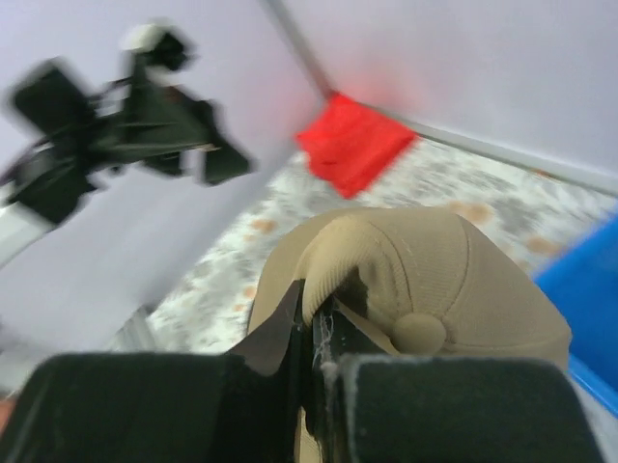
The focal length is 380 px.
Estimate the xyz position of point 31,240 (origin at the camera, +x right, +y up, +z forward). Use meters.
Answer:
(-0.315, -0.005, 0.419)

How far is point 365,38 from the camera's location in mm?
703

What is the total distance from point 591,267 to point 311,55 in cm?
74.0

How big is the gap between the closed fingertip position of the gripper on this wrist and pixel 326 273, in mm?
33

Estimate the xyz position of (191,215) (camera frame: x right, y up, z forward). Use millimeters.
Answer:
(-294, 49, 919)

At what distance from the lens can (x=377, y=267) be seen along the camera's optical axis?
12.3 cm

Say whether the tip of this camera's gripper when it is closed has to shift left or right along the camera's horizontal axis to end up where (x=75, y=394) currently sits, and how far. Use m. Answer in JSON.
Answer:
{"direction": "left", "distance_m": 0.020}

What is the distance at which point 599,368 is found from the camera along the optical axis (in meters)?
0.435

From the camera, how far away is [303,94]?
95.6 centimetres

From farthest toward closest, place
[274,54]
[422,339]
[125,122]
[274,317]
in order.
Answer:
[274,54] > [125,122] > [422,339] > [274,317]

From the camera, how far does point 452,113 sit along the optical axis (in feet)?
2.274

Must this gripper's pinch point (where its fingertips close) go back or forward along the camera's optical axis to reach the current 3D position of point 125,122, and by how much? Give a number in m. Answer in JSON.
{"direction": "forward", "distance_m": 0.188}

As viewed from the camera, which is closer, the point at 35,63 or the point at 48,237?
the point at 35,63

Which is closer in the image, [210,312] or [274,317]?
[274,317]

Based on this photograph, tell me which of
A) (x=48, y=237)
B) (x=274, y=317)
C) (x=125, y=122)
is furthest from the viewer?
(x=48, y=237)

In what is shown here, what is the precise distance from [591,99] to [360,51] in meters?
0.428

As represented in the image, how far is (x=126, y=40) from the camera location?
68.7 centimetres

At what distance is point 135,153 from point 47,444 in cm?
35.1

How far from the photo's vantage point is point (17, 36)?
602 millimetres

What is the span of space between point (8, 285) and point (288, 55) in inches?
30.53

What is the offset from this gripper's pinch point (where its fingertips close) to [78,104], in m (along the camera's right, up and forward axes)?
(-0.235, 0.151, 0.227)

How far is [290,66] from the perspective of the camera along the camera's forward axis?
35.45 inches

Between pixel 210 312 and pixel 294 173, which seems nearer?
pixel 210 312

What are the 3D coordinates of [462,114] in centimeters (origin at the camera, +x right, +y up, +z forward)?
(26.9, 21.9, 67.5)

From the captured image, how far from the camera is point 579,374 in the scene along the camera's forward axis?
0.348m

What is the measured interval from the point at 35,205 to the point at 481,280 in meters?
0.454

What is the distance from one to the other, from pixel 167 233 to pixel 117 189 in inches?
6.29
